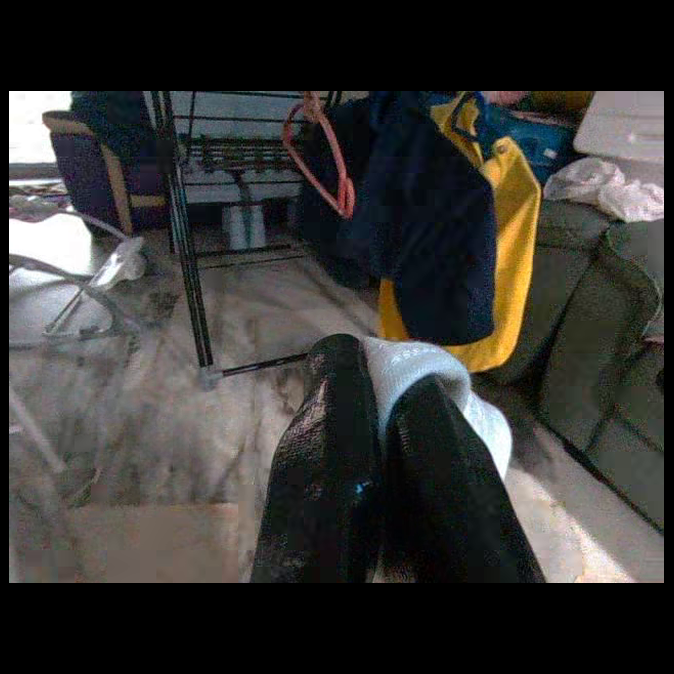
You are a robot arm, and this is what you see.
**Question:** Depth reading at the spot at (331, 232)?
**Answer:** 0.681 metres

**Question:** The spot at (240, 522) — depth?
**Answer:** 0.804 metres

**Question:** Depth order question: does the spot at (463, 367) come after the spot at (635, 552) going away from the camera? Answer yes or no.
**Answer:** No

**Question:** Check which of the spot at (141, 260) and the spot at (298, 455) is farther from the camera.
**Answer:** The spot at (141, 260)

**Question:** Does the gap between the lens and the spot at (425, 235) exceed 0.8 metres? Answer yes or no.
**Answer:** No

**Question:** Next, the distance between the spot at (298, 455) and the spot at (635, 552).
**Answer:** 1.091 metres

